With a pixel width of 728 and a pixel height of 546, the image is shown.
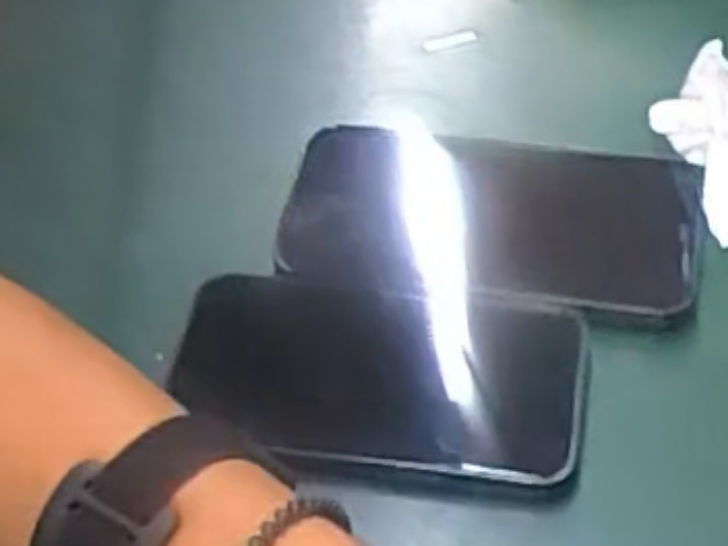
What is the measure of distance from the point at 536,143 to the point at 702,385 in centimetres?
13.0

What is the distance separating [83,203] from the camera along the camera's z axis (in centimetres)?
57.3

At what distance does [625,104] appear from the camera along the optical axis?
1.729 feet

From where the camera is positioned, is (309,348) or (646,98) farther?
(646,98)

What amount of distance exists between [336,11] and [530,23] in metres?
0.091

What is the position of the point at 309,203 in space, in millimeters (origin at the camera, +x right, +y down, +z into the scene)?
(-22, -28, 521)

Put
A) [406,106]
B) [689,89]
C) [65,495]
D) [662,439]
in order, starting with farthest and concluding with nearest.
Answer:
[406,106] → [689,89] → [662,439] → [65,495]

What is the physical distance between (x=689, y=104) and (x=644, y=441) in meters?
0.142

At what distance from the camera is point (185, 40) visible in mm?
603

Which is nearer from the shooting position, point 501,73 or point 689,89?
point 689,89

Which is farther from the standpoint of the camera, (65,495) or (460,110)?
(460,110)

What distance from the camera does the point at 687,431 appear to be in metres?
0.451

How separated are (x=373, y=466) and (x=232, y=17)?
26.0 centimetres

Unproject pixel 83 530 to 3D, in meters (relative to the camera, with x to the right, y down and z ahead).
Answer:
(-0.073, 0.067, 0.341)

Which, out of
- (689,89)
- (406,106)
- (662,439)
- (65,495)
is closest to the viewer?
(65,495)

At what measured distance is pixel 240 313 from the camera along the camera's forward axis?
483 millimetres

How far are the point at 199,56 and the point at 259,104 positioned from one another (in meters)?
0.046

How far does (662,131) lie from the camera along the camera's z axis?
0.515 metres

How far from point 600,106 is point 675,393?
0.136 m

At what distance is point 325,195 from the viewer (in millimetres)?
520

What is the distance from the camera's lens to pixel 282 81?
0.576 metres

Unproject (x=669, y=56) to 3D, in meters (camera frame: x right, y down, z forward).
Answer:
(0.131, -0.093, 0.541)

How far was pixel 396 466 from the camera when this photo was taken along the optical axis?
17.21 inches
